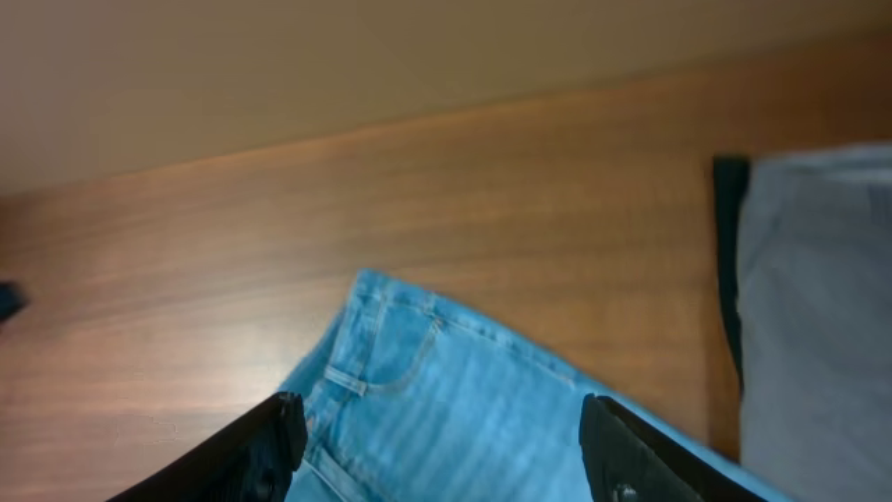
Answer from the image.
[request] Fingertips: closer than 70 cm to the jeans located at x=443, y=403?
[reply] yes
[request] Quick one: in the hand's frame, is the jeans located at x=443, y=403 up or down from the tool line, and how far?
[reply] down: 24.3 cm
